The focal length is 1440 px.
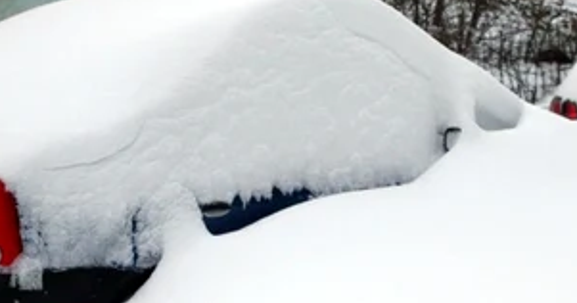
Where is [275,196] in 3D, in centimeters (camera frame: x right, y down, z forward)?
(-5, 17, 552)

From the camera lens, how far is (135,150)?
199 inches

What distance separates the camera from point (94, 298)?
16.5ft

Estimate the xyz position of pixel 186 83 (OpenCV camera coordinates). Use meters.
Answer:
(-0.37, -0.25, 5.28)

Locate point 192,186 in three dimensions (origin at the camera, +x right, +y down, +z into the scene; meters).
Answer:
(-0.34, 0.13, 5.21)

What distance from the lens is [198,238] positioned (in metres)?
5.17

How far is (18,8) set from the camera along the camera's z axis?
16483mm

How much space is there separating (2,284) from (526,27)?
9191 millimetres

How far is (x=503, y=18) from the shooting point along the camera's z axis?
13693mm

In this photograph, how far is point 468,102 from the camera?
6.26 metres

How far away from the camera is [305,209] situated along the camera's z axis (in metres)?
5.48

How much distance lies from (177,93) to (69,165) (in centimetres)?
53

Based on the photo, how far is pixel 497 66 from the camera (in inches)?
500

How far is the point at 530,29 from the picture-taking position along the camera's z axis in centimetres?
1330
